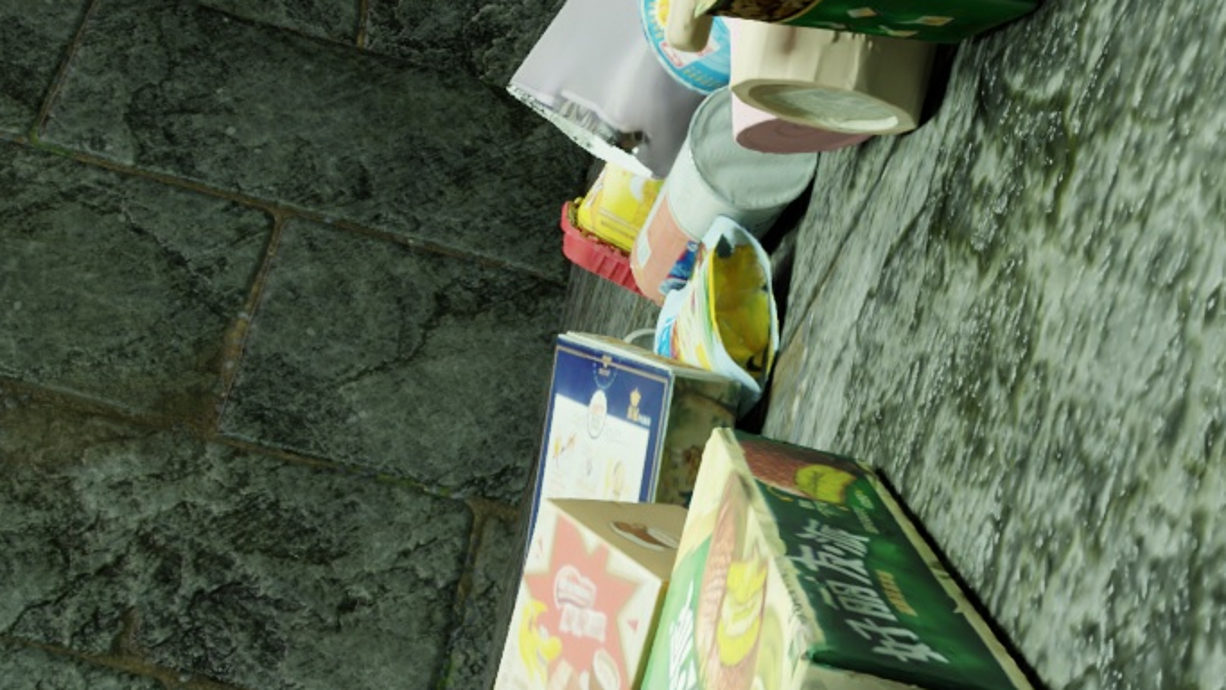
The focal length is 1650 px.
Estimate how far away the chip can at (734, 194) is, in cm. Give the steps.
Edges: (772, 153), (656, 304)
True size across the line of sight ≈ 11.2 cm
Size in pixels = √((772 - 656)² + (304 - 153)²) = 190 px
Distance from the camera = focal length × true size / size in pixels = 1650 × 11.2 / 190 = 97.3 cm
